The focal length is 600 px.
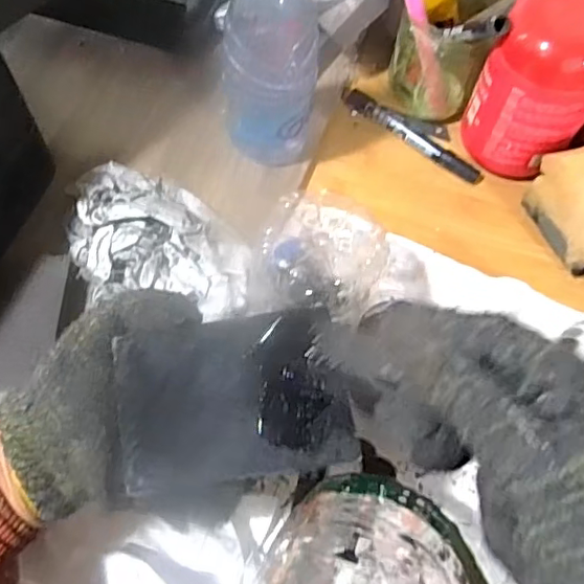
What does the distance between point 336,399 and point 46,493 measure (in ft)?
0.457

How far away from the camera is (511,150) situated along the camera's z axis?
19.12 inches

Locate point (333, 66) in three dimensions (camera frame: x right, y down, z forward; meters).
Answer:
(0.036, -0.215, 0.559)

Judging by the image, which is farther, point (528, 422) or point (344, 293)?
point (344, 293)

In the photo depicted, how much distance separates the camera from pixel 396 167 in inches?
20.69

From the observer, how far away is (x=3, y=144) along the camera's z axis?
0.396 meters

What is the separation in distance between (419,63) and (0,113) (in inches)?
13.25

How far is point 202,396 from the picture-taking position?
0.855ft

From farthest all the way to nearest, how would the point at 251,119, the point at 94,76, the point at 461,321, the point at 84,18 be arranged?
the point at 84,18 > the point at 94,76 > the point at 251,119 > the point at 461,321

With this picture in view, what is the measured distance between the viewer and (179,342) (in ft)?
0.872

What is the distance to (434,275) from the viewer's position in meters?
0.484

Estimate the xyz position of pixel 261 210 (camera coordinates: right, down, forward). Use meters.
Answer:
(-0.028, -0.068, 0.486)

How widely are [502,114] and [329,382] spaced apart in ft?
0.969

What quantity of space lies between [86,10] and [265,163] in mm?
451

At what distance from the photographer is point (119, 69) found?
548mm

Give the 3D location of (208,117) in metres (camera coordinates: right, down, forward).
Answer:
(-0.079, -0.161, 0.530)

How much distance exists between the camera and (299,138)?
1.603 feet

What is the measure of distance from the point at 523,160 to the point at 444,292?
0.403 feet

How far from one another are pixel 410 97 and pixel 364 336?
327 millimetres

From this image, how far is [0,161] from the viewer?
1.298ft

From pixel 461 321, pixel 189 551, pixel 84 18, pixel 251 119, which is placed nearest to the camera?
pixel 461 321

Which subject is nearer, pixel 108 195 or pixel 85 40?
pixel 108 195

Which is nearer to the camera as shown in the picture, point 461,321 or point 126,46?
point 461,321
